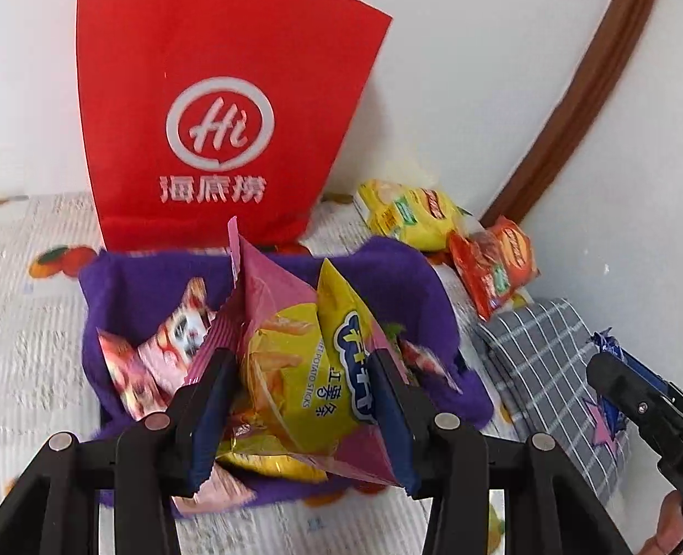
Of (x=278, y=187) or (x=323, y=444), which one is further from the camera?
(x=278, y=187)

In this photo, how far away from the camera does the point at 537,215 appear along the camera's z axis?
0.61m

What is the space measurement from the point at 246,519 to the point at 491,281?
0.39m

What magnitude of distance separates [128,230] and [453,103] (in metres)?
0.44

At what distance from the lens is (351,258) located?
36.0 centimetres

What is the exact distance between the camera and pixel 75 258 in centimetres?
27.0

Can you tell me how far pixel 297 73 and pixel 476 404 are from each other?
323 mm

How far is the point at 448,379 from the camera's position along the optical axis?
271 millimetres

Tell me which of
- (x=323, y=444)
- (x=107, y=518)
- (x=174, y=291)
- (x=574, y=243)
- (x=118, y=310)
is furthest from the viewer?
(x=574, y=243)

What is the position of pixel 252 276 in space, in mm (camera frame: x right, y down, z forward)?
(-31, 0, 115)

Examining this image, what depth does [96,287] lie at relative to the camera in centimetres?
23.5

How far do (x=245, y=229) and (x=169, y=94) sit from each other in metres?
0.16

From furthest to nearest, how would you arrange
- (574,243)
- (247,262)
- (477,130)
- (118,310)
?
1. (574,243)
2. (477,130)
3. (118,310)
4. (247,262)

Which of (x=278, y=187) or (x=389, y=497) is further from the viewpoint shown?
(x=278, y=187)

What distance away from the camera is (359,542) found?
21.0 cm

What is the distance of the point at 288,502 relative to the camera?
215mm

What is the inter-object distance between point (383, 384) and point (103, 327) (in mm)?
225

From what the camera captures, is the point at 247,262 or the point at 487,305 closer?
the point at 247,262

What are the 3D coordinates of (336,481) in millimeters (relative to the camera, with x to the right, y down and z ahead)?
(1, 146, 213)

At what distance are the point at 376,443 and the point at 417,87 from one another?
421mm

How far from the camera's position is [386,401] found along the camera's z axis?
0.09 m

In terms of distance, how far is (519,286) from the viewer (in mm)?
468

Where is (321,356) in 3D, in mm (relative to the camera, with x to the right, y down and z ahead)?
(-6, 23, 98)
